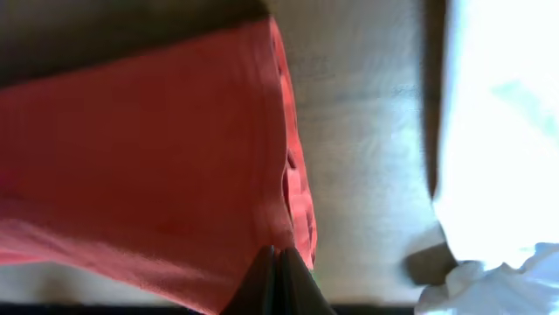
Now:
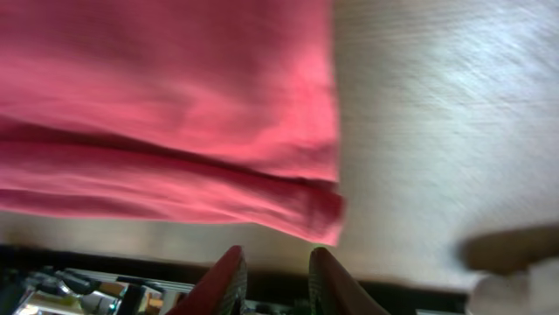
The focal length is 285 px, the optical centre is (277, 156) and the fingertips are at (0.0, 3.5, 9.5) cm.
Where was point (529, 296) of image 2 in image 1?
[447, 296]
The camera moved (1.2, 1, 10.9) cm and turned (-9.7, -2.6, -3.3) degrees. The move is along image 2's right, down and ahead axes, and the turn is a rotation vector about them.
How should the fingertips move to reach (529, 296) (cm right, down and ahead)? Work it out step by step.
In image 1: (447, 296)
Lens distortion: small
With the camera's turn undone = (447, 296) rotated by (9.7, 2.6, 3.3) degrees = (446, 252)
Shift in x = 446 - 529 = -83 px
Pixels from centre = 446 - 277 = 169 px
Depth = (focal length · move right - pixels from centre · move ahead) / shift = (285 · 1.2 - 169 · 10.9) / (-83) = (342 - 1842.1) / (-83) = -1500.1 / (-83) = 18.1 cm
Right of the camera ≈ 16.2 cm
Down from the camera ≈ 9.0 cm
From the fingertips = (right, down, depth) - fingertips = (16.2, 9.0, 18.1) - (0.0, 3.5, 9.5) = (16.2, 5.5, 8.6) cm
If I closed now, would that point be between the fingertips? no
